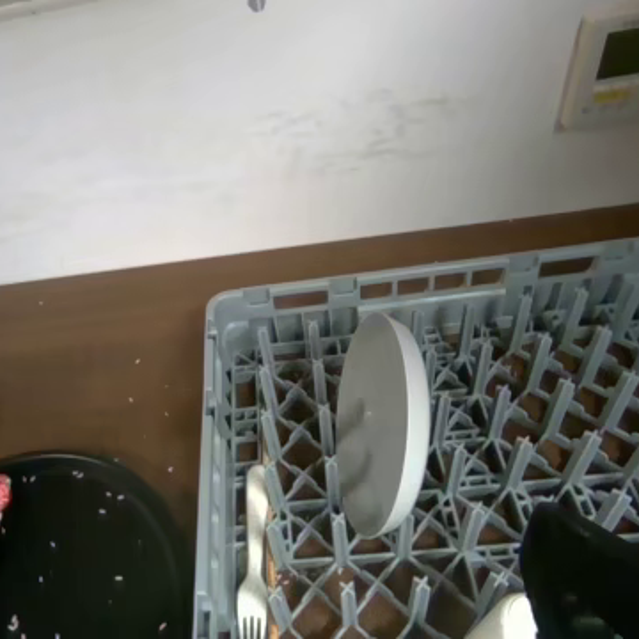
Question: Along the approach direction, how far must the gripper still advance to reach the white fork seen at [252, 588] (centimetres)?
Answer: around 28.0 centimetres

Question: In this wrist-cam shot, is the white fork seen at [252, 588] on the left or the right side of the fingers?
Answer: right

